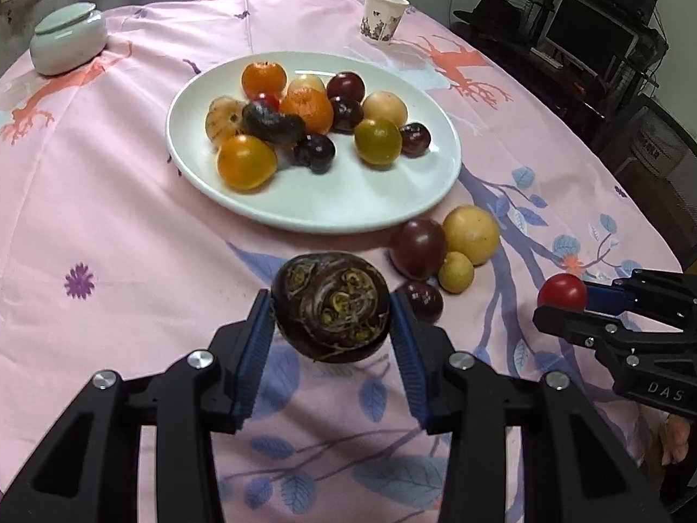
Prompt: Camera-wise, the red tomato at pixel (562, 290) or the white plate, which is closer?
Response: red tomato

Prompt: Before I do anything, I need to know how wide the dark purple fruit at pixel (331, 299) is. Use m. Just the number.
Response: 0.040

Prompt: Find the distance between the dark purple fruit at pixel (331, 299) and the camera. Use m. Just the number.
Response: 0.105

